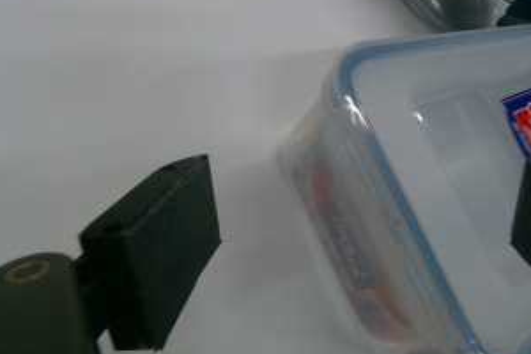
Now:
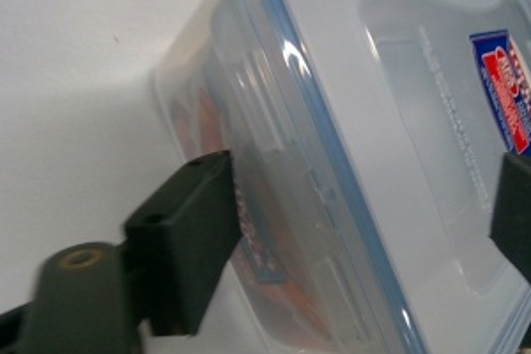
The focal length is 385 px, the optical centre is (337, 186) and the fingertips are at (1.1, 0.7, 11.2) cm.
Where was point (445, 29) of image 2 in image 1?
[479, 100]
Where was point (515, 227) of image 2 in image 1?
out of view
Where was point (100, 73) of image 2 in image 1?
[245, 154]
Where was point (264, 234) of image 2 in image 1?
[359, 253]
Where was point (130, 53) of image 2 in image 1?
[266, 139]
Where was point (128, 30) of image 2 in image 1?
[267, 124]
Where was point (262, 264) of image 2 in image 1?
[358, 274]
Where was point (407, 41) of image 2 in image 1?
[447, 116]
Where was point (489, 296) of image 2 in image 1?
[525, 290]
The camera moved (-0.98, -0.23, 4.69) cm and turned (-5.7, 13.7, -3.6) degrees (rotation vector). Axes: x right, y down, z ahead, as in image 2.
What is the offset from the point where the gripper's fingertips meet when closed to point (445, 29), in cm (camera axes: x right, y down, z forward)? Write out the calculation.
Same point in image 1: (479, 100)
Lens distortion: small
Corrected for the turn = (479, 100) rotated by (5.7, -13.7, 3.6) degrees = (389, 71)
Disparity in x = 389 - 445 = -56 px
Pixels from centre = 389 - 337 = 52 px
Depth = (focal length * move right - pixels from centre * move ahead) / disparity = (385 * (-0.98) - 52 * 4.69) / (-56) = (-377.3 - 243.88) / (-56) = -621.18 / (-56) = 11.1 cm
Right of the camera = (x - centre x) * depth / focal length = (445 - 337) * 11.1 / 385 = 3.1 cm
Down from the camera = (y - centre y) * depth / focal length = (29 - 186) * 11.1 / 385 = -4.5 cm
Offset = (right, down, depth) - fingertips = (3.1, -4.5, 11.1) - (1.1, 0.7, 11.2) = (2.0, -5.2, -0.1) cm
Between the fingers? no
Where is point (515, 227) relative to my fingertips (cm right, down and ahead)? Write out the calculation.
Same point in image 1: out of view, so can't triangulate
Depth by eye: about 8.8 cm
Right of the camera = (x - centre x) * depth / focal length = (515 - 337) * 8.8 / 385 = 4.1 cm
Down from the camera = (y - centre y) * depth / focal length = (227 - 186) * 8.8 / 385 = 0.9 cm
Offset = (right, down, depth) - fingertips = (4.1, 0.9, 8.8) - (1.1, 0.7, 11.2) = (3.0, 0.2, -2.4) cm
Between the fingers? maybe
